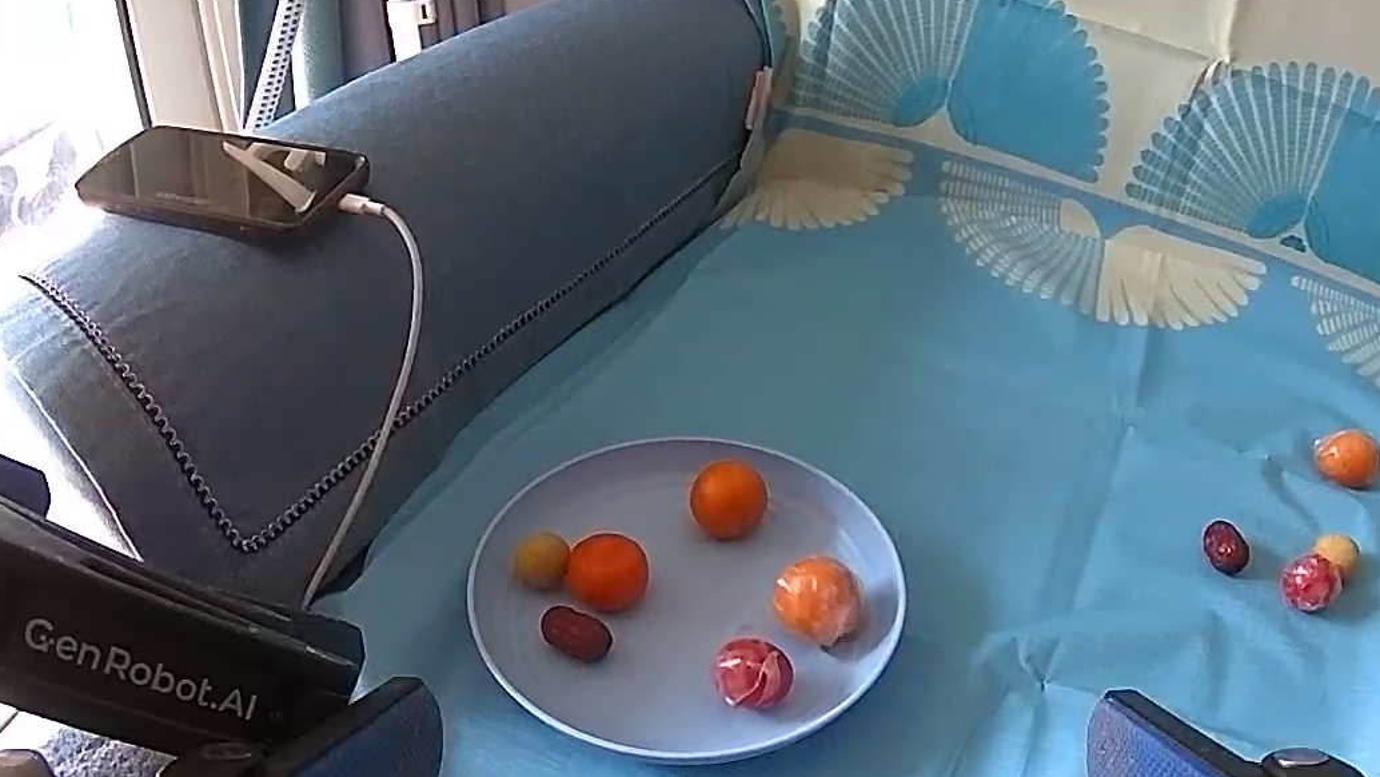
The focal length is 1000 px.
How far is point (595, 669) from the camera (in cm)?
43.7
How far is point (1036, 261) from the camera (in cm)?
73.5
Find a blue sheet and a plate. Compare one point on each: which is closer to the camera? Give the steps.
Blue sheet: at (1044, 458), depth ≈ 57.1 cm
Plate: at (643, 698), depth ≈ 42.6 cm
Comparison: 42.6 < 57.1
Closer: plate
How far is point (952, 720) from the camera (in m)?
0.427
